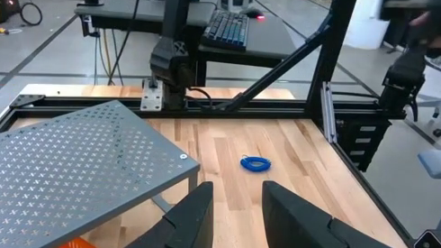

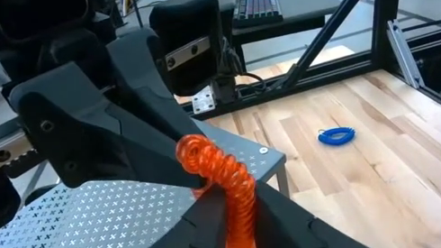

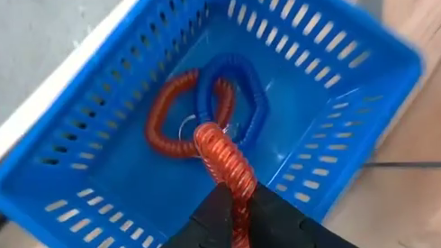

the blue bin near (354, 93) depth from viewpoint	0.15 metres
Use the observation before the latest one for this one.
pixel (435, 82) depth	0.68 metres
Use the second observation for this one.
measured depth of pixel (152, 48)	0.15 metres
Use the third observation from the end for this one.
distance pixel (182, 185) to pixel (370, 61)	3.52 metres
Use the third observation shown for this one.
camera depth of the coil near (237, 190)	0.10 metres
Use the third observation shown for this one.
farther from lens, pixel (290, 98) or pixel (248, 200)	pixel (290, 98)
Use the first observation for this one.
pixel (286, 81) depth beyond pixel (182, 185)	1.99 metres
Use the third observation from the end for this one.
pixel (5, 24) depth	3.77 metres
